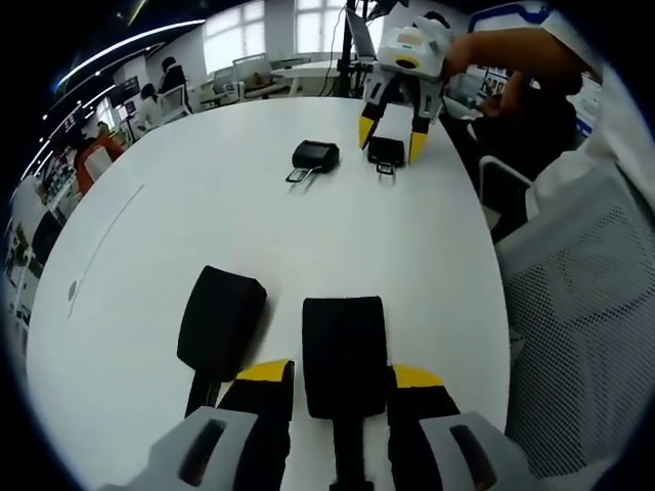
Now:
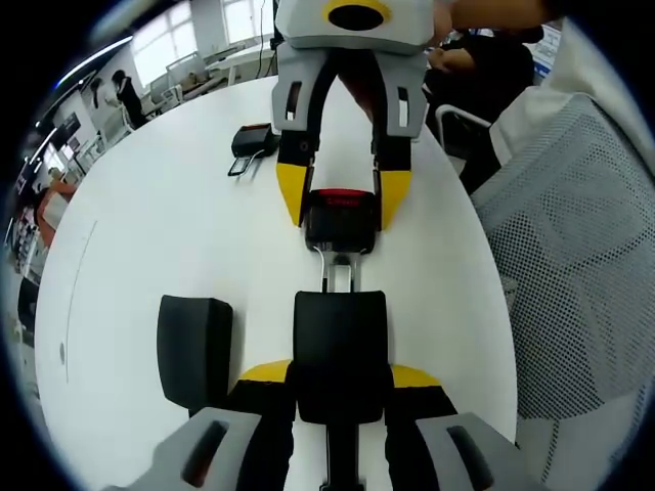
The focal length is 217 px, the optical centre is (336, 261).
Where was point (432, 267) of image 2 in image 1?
[451, 300]
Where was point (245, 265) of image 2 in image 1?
[286, 262]
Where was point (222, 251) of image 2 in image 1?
[267, 244]
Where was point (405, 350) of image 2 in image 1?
[414, 366]
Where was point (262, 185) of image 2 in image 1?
[316, 197]
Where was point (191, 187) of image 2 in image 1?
[246, 182]
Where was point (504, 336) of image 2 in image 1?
[503, 374]
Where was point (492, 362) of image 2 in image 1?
[489, 395]
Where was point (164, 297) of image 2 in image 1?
[206, 267]
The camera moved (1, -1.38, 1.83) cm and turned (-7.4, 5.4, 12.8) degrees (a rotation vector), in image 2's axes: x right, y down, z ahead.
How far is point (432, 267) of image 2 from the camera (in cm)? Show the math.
In image 1: (451, 300)
Lens distortion: too large to triangulate
Depth by eye: about 15.3 cm
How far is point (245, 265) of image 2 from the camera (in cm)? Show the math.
In image 1: (286, 262)
Lens distortion: too large to triangulate
Depth by eye: about 15.4 cm
